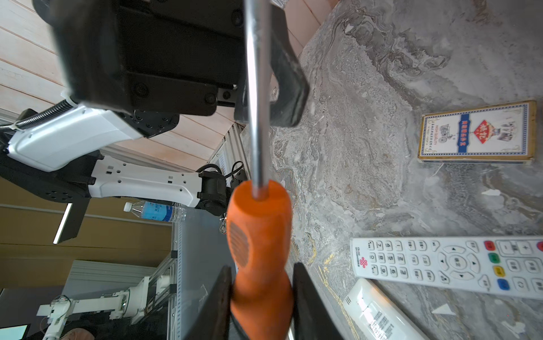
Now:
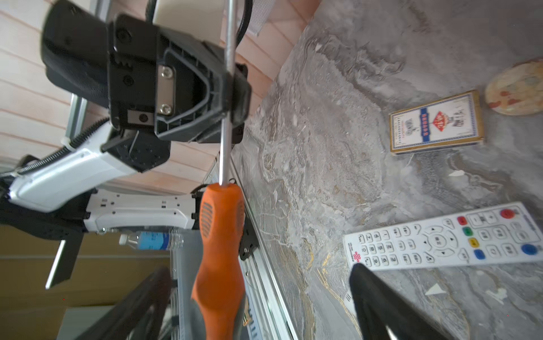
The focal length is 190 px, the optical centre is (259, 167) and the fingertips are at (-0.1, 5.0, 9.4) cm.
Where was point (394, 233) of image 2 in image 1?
[408, 246]
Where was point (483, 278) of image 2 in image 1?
[501, 308]
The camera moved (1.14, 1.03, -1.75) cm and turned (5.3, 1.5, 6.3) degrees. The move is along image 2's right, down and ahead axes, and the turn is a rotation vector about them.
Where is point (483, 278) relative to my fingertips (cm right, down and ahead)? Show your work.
In image 1: (501, 308)
Lens distortion: small
Corrected for the turn = (501, 308) rotated by (-5.3, -1.5, -6.3) degrees = (519, 302)
Shift in x = 519 - 483 = 36 px
Pixels from centre = 519 - 259 = 260 px
Depth = (focal length · move right - pixels from centre · move ahead) / shift = (190 · 1.14 - 260 · (-1.75)) / 36 = (216.6 - (-455)) / 36 = 671.6 / 36 = 18.7 cm
Right of the camera ≈ 22.2 cm
Down from the camera ≈ 10.3 cm
From the fingertips = (right, down, depth) - fingertips = (22.2, 10.3, 18.7) - (-0.1, 5.0, 9.4) = (22.3, 5.3, 9.3) cm
Would the fingertips close on that exact spot? no
